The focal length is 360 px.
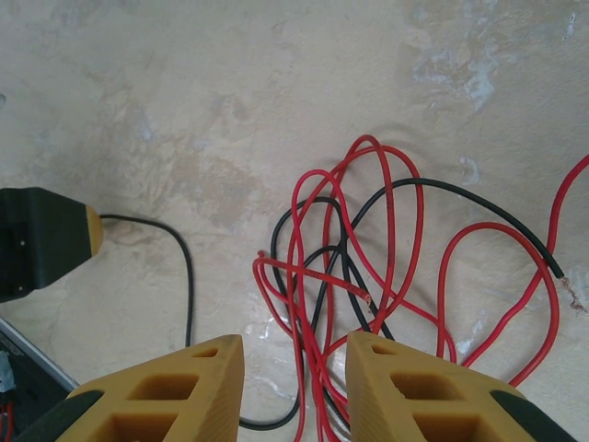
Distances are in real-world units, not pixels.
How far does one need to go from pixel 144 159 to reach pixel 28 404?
242 millimetres

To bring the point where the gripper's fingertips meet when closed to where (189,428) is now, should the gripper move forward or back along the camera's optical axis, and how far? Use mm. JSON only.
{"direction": "back", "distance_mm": 39}

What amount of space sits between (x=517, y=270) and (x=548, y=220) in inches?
1.07

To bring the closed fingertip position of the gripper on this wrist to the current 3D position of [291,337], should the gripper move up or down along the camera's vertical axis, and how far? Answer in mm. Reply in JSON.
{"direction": "down", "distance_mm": 38}

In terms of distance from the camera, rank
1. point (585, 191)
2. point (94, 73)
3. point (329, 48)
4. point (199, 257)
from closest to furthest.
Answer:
point (585, 191) → point (329, 48) → point (199, 257) → point (94, 73)

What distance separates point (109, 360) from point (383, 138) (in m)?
0.26

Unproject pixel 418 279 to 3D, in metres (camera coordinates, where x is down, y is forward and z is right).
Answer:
(0.032, 0.193, 0.067)

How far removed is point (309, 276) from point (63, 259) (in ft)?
0.49

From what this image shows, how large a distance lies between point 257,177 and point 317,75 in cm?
7.2

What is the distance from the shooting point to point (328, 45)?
214 millimetres

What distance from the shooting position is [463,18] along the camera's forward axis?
18.5 cm

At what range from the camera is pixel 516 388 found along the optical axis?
174mm

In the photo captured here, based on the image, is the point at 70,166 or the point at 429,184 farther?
the point at 70,166

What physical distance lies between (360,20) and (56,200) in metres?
0.21

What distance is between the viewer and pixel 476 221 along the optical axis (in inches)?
7.17

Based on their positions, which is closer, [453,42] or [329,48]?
[453,42]

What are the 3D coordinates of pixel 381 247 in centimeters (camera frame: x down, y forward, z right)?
(1.6, 20.1, 4.9)

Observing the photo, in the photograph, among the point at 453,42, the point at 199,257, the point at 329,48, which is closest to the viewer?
the point at 453,42

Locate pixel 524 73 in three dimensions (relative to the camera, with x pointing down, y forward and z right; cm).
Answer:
(-7.1, 17.4, 11.2)

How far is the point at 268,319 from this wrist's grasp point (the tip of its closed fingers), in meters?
0.14

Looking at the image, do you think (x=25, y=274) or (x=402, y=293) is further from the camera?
(x=25, y=274)

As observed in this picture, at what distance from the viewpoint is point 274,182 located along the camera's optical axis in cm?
22.7

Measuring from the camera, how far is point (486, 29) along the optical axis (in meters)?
0.18

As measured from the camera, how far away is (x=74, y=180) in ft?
0.99

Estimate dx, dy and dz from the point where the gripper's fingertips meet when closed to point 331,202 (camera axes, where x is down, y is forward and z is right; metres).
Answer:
(-0.043, 0.113, 0.022)

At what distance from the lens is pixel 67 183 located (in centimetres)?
30.5

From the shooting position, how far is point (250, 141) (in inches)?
9.22
